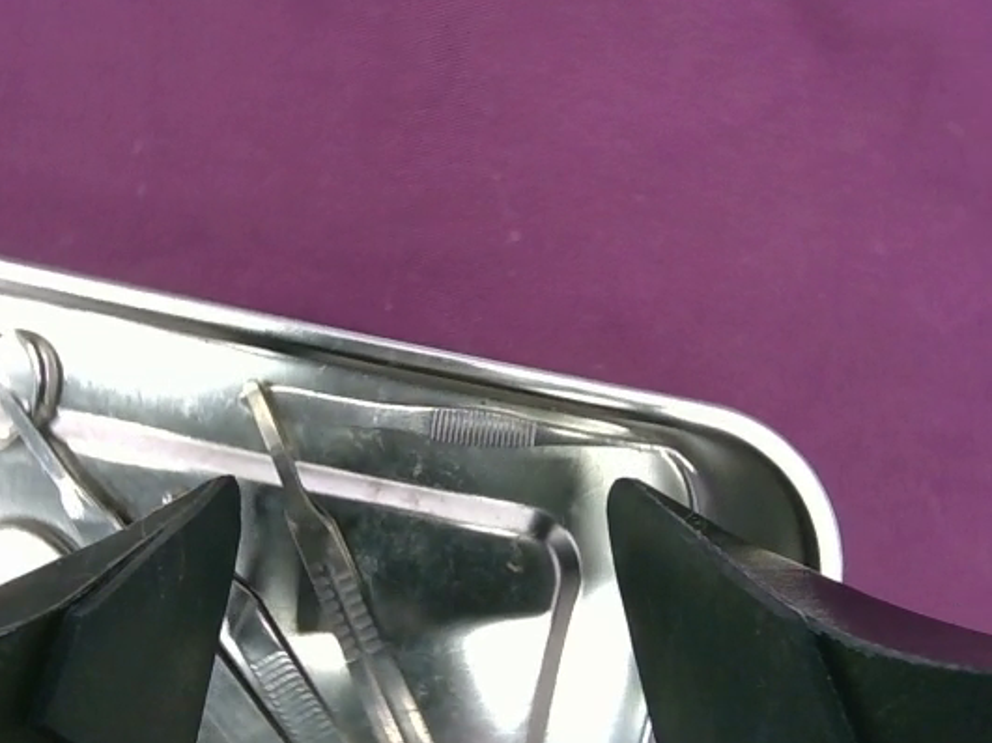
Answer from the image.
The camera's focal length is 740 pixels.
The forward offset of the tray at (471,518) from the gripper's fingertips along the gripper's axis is 0.6 cm.
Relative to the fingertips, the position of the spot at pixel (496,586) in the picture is lower.
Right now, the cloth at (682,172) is 9.1 cm from the gripper tips.
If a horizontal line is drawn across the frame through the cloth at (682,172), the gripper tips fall below it.
